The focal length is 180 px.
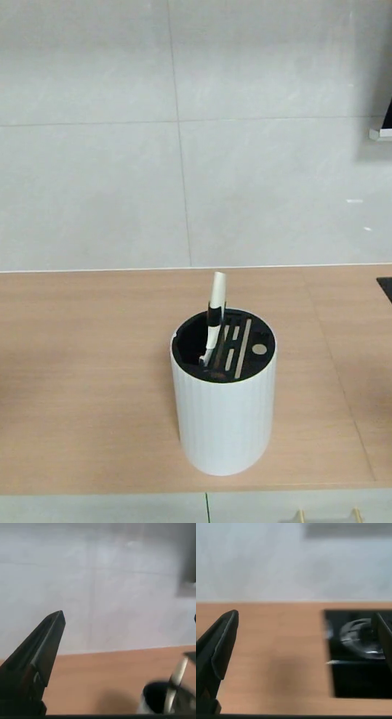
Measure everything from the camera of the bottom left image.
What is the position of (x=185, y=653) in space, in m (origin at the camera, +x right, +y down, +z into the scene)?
(0.463, 0.171, 0.885)

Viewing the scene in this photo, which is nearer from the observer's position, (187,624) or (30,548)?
(30,548)

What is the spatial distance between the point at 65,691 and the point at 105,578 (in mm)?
445

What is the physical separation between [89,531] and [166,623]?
22.19 inches

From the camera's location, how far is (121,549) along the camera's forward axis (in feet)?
2.229

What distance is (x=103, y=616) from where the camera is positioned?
30.81 inches

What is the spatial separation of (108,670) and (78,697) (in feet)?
0.591

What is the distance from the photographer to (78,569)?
678 mm

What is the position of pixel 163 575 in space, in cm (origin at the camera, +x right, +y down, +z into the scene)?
(29.3, -20.3, 76.1)

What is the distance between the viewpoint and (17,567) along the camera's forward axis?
635 millimetres

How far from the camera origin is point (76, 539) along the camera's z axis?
634 millimetres

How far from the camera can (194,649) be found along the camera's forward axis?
0.932 metres

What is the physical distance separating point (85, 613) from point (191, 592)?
53.0 cm

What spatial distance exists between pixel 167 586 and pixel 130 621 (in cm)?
24.0

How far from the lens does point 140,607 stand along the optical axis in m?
0.804

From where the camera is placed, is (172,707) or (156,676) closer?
(172,707)

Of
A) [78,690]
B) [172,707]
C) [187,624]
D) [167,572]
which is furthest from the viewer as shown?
[187,624]

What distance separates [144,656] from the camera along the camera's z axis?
843 millimetres

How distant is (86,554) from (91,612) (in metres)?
0.231

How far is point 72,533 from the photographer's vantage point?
62.3 cm

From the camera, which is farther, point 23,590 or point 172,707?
point 23,590

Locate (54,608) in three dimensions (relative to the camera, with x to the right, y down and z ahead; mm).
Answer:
(-162, -47, 697)

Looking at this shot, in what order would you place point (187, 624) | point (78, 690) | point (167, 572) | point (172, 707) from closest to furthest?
point (172, 707)
point (78, 690)
point (167, 572)
point (187, 624)
